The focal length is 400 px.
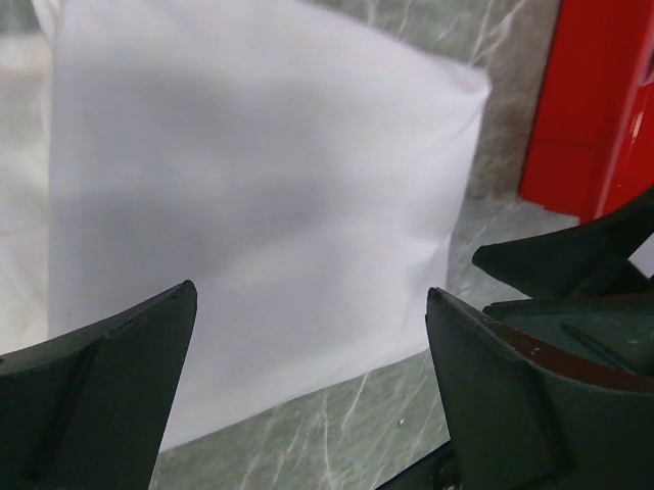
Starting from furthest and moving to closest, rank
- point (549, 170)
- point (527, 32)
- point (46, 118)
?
point (549, 170) → point (527, 32) → point (46, 118)

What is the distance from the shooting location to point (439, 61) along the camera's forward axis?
27.8 centimetres

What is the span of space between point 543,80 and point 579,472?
0.384 m

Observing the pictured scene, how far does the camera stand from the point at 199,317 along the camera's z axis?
227 millimetres

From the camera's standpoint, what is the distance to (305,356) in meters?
0.286

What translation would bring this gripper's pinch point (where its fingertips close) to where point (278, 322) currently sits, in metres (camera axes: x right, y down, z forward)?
(-0.025, 0.031, 0.113)

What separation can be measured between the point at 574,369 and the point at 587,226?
0.668 ft

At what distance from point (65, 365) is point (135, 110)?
0.136 meters

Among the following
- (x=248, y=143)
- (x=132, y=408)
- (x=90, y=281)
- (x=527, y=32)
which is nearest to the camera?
(x=132, y=408)

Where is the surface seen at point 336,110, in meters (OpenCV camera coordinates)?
(0.007, -0.082, 0.240)

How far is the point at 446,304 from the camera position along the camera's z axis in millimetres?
125

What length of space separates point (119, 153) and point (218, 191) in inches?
1.98

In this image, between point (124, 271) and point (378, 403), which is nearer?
point (124, 271)

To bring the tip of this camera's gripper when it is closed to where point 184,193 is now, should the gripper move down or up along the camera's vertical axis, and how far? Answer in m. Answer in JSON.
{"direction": "up", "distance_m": 0.045}

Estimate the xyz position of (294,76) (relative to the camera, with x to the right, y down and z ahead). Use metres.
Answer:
(-0.017, -0.094, 0.217)

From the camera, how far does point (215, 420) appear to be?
10.05 inches

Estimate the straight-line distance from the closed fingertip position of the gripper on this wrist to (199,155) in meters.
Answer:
0.099

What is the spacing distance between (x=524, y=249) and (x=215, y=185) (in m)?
0.191

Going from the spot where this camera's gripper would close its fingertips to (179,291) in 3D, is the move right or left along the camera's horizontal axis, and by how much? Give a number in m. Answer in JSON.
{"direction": "left", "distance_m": 0.043}

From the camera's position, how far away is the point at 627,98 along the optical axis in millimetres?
295

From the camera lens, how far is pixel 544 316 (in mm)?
177

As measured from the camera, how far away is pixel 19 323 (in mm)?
175

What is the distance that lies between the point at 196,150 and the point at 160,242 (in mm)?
50

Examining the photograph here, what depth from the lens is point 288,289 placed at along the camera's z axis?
0.259 meters

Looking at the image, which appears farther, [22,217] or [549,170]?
[549,170]

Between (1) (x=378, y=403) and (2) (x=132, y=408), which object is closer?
(2) (x=132, y=408)

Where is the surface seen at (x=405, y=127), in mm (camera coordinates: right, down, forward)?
(55, -83, 276)
